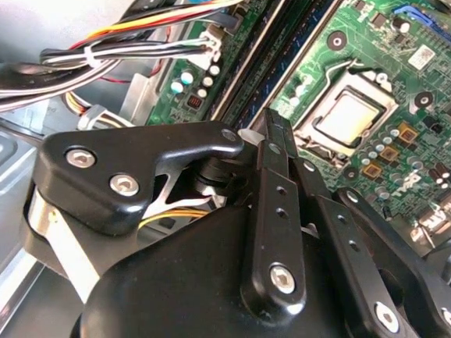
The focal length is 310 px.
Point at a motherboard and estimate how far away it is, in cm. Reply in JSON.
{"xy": [378, 65], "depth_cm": 19.7}
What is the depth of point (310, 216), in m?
0.102
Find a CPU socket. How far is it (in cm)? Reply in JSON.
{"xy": [351, 108], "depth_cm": 20.8}
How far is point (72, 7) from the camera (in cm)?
19.6
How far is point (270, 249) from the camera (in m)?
0.071
